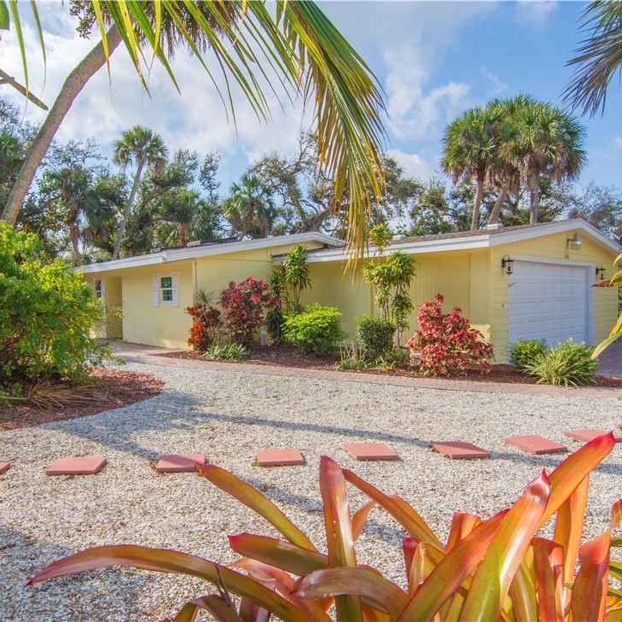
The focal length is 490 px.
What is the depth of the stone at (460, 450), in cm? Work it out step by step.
Edge pixels: (432, 450), (486, 450)
Physical size ≈ 53.2 cm
Size in the image = 486 - 432 = 54 px
Depth = focal length × physical size / size in the image = 490 × 53.2 / 54 = 482.7 cm
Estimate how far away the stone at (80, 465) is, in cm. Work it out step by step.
Edge pixels: (49, 466), (104, 465)
Physical size ≈ 49.8 cm
Size in the image = √((104 - 49)² + (466 - 465)²) = 55 px
Depth = focal length × physical size / size in the image = 490 × 49.8 / 55 = 443.7 cm
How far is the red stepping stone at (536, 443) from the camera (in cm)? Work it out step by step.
Edge pixels: (506, 443), (562, 444)
Physical size ≈ 56.3 cm
Size in the image = √((562 - 506)² + (444 - 443)²) = 56 px
Depth = focal length × physical size / size in the image = 490 × 56.3 / 56 = 492.6 cm
